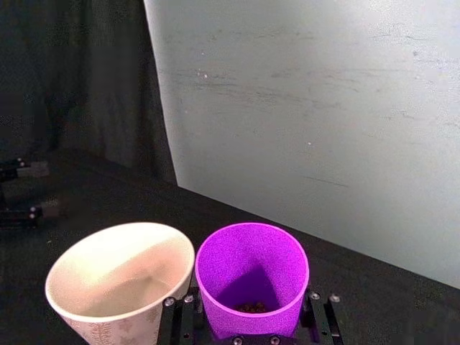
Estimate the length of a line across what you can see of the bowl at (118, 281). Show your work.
Physical span ~ 12.7 cm
Opposite edges: (45, 283), (189, 283)
Span in pixels = 189 - 45 = 144 px
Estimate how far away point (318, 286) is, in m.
0.346
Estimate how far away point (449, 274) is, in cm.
61.8
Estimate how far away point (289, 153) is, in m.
0.743
